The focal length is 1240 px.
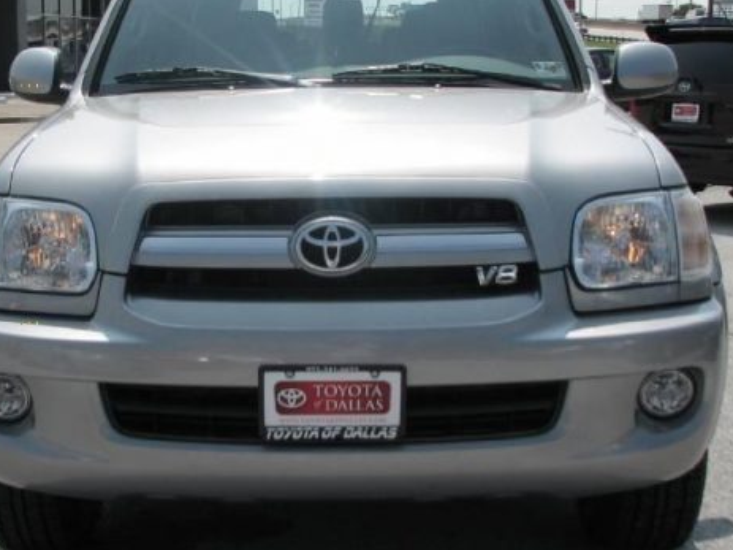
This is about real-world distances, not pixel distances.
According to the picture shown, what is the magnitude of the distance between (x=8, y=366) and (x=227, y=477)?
589 mm

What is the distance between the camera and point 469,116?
348cm

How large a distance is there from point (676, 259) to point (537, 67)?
4.17 ft

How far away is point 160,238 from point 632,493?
149 centimetres

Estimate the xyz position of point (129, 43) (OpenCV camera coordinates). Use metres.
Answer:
(-0.83, -0.81, 4.30)

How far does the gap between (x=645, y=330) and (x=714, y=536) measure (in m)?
1.16

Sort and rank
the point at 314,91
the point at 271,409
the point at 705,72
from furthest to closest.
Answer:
the point at 705,72 > the point at 314,91 > the point at 271,409

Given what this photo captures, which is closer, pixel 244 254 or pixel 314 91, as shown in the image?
pixel 244 254

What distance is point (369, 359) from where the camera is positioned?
113 inches

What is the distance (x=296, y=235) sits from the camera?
2.92 meters

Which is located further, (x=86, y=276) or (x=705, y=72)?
(x=705, y=72)

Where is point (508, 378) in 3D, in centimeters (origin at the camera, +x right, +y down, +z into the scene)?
(33, 24, 289)

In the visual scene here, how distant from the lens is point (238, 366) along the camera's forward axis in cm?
286

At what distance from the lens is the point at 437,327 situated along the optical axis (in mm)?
2878

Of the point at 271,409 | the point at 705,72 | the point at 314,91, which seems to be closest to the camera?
the point at 271,409

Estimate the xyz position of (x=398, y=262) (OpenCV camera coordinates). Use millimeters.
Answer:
(74, -30, 2923)

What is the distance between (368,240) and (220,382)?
0.48 m

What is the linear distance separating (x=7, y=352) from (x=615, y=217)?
1.52 meters

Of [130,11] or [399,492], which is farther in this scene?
[130,11]

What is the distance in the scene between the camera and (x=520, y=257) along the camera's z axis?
9.76 ft

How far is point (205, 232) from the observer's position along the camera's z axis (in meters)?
2.97

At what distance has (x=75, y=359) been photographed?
2905 millimetres

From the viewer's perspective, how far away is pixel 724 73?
10628 mm
